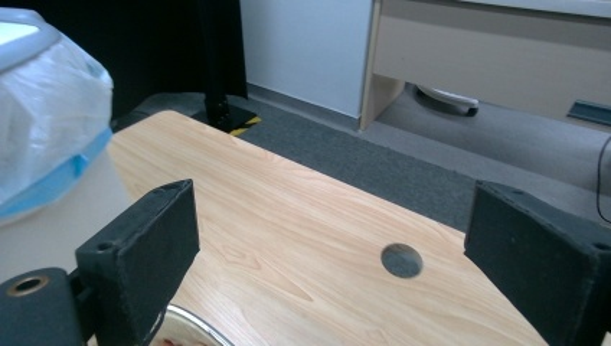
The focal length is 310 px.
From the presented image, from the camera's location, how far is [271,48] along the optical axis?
1720mm

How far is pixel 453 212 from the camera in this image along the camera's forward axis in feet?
4.04

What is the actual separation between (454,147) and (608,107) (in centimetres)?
58.7

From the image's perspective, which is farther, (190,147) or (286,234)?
(190,147)

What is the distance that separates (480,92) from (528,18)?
0.30 meters

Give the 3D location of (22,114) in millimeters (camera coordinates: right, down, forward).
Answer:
(-194, -40, 214)

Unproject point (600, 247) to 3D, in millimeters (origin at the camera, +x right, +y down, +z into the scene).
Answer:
(58, 15, 61)

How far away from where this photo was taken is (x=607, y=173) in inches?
55.44

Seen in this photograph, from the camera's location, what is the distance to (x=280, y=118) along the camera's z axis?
1786 mm

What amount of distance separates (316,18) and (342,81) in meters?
0.32

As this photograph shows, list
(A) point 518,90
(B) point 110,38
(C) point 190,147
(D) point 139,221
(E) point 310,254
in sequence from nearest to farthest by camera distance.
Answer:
(D) point 139,221 → (E) point 310,254 → (C) point 190,147 → (A) point 518,90 → (B) point 110,38

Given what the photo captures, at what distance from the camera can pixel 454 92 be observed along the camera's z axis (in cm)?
132.2

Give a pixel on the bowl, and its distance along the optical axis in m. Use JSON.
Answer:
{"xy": [195, 327], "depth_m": 0.194}

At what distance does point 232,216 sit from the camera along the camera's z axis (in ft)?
1.41

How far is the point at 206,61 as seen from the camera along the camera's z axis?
1.48m

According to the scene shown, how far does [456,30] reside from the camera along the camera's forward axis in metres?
1.19

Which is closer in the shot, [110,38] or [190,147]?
[190,147]

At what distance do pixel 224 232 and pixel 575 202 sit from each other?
1.49 meters

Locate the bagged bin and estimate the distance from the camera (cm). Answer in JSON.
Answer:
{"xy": [43, 130], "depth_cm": 22.5}
